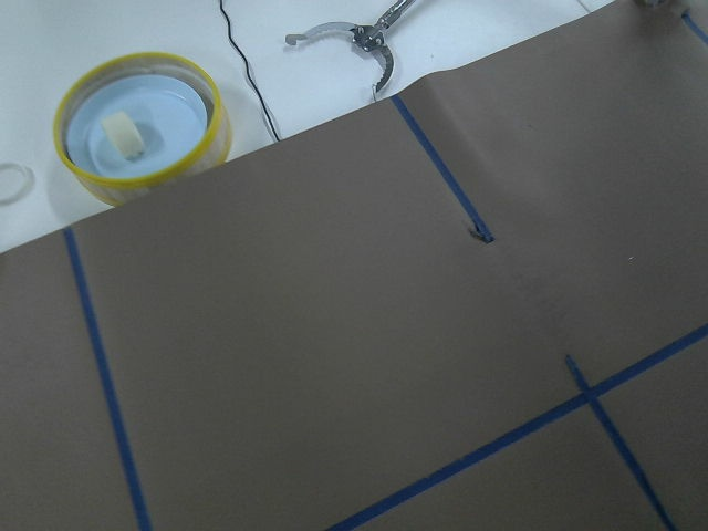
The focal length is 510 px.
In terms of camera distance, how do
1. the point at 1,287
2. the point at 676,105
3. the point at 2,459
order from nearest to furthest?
the point at 2,459 → the point at 1,287 → the point at 676,105

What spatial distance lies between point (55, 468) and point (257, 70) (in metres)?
0.584

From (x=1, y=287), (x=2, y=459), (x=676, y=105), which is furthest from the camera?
(x=676, y=105)

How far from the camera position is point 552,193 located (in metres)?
0.560

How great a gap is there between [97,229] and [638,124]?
24.36 inches

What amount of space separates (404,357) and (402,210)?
16.1 centimetres

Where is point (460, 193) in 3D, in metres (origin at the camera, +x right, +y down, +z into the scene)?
(0.116, -0.083, 0.562)

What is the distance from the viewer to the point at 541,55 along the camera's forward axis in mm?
636

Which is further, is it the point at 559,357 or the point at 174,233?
the point at 174,233

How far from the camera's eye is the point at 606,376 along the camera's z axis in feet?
1.577

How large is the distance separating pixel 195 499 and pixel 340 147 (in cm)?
38.8

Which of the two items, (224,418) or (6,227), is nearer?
(224,418)

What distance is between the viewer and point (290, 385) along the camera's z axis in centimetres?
48.4

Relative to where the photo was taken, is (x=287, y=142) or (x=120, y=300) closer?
(x=120, y=300)

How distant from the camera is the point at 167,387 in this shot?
486 millimetres

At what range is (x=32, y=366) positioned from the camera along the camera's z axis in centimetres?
49.6

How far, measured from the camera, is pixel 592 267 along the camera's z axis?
1.721ft

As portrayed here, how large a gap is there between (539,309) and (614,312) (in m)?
0.073

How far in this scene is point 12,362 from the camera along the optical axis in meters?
0.498

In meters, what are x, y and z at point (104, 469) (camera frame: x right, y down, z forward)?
(-0.223, 0.180, 0.458)

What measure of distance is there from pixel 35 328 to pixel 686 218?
67.9cm

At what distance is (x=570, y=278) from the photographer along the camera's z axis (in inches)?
20.48

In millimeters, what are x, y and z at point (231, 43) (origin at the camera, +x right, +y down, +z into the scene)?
(-187, -343, 785)
